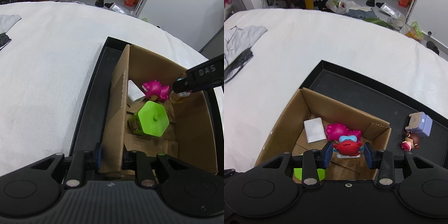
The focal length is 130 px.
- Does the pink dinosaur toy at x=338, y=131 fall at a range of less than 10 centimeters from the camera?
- Nope.
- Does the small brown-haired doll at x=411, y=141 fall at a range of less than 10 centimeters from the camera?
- Nope.
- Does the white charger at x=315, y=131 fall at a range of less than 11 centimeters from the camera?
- Nope.
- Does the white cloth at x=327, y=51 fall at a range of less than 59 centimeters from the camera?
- Yep.
